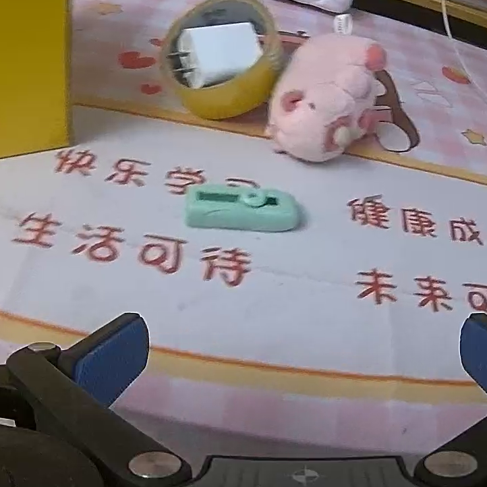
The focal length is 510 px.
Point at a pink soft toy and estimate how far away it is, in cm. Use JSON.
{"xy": [325, 92], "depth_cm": 33.4}
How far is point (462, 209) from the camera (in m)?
0.365
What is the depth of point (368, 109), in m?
0.370
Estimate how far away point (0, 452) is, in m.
0.052
